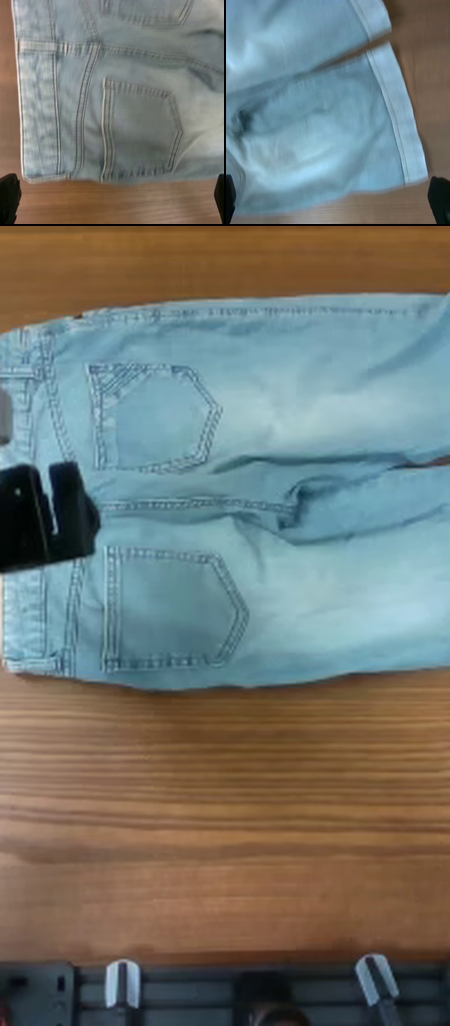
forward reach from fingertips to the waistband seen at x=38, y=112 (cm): 15
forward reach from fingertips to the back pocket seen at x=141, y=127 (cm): 18
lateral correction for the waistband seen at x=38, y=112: left
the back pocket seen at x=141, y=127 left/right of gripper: right
